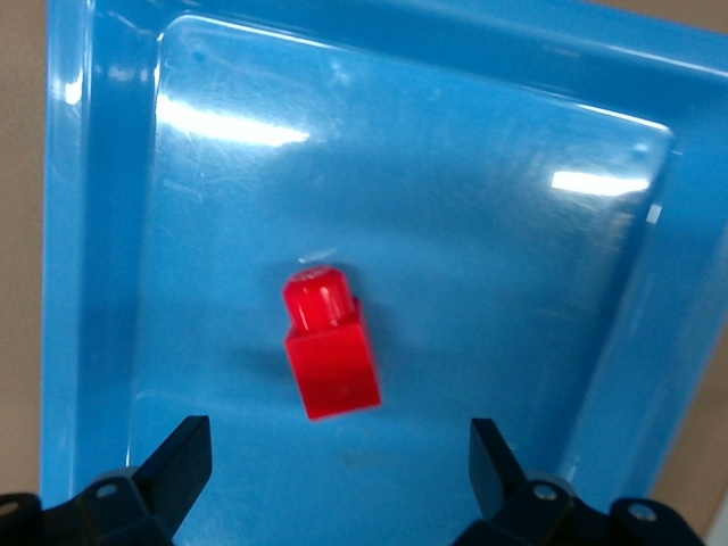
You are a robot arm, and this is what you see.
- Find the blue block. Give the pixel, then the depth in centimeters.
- I can't find the blue block in this picture.
